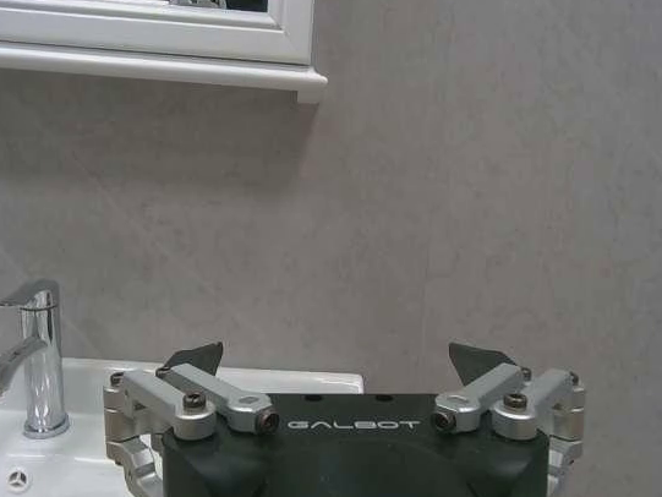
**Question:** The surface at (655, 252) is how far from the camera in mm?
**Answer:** 678mm

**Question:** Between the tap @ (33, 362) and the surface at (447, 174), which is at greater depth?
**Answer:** The surface at (447, 174)

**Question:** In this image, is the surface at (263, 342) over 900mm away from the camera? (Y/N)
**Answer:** N

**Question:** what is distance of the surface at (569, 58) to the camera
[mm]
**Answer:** 627mm

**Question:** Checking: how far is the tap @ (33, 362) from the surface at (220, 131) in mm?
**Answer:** 358mm

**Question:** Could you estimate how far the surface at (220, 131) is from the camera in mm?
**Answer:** 605mm

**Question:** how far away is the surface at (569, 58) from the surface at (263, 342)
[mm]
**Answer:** 555mm

